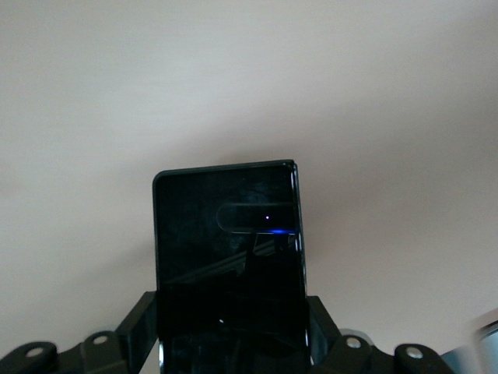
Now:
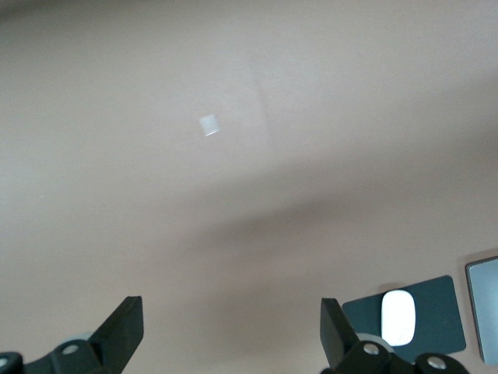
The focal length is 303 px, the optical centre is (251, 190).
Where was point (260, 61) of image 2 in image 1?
[63, 42]
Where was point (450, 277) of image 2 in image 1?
[453, 356]
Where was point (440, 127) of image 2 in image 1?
[416, 129]
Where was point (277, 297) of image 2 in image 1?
out of view
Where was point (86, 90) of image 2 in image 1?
out of view
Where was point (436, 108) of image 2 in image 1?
[406, 98]
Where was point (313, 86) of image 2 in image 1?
[180, 82]
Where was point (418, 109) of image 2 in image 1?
[376, 102]
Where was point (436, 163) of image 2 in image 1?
[416, 189]
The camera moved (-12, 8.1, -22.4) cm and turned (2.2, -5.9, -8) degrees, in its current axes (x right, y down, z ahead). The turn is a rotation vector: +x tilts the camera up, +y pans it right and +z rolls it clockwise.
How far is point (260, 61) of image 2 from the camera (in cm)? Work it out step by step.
Match in image 1: (63, 42)
Lens distortion: small
Without the rotation = (63, 42) rotated by (-2.2, 5.9, 8) degrees = (126, 43)
Disparity in x = 126 − 260 = -134 px
Pixels from centre = 126 − 251 = -125 px
Depth = (focal length × move right − pixels from centre × move ahead) ÷ disparity = (303 × (-12) − (-125) × (-22.4)) ÷ (-134) = (-3636 − 2800) ÷ (-134) = -6436 ÷ (-134) = 48.0 cm
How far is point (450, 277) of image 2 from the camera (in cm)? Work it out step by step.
Match in image 1: (453, 356)
Lens distortion: small
Without the rotation = (453, 356) rotated by (-2.2, 5.9, 8) degrees = (478, 417)
Disparity in y = 417 − 277 = 140 px
Pixels from centre = 417 − 190 = 227 px
Depth = (focal length × move down − pixels from centre × move ahead) ÷ disparity = (303 × 8.1 − 227 × (-22.4)) ÷ 140 = (2454.3 − (-5084.8)) ÷ 140 = 7539.1 ÷ 140 = 53.9 cm
